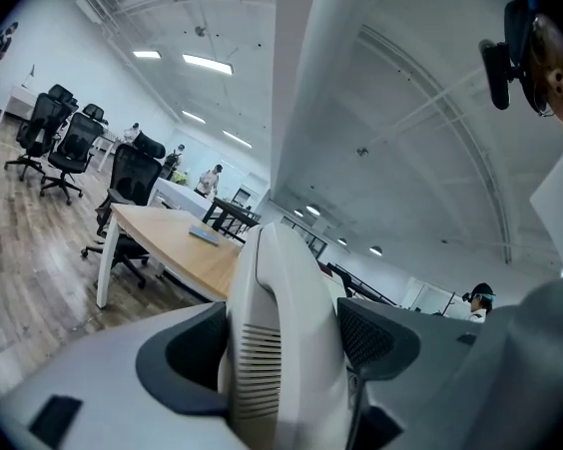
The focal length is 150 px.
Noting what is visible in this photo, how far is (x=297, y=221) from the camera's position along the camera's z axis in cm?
605.5

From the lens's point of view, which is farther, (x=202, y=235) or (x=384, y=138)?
(x=384, y=138)

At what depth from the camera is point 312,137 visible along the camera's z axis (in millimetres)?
3382

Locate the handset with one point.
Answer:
[283, 348]

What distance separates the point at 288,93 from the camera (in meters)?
1.122

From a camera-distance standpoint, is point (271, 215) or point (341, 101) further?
point (271, 215)

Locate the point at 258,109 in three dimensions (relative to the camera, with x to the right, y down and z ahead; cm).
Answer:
(-67.4, -339.2, 377.0)

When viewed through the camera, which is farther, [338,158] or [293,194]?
[293,194]

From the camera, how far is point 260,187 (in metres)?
5.316

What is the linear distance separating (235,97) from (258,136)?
1723 millimetres

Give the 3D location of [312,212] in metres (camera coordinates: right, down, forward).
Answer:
(1.083, -0.451, 5.120)

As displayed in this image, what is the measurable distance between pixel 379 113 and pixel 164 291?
3736 mm

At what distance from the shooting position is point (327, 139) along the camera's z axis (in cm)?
318.2

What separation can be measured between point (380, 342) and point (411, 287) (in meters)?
7.060

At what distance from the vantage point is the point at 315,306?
7.6 centimetres

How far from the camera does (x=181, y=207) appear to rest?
1.877m

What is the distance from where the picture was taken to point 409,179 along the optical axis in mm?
2622

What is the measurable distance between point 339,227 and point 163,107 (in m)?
8.293
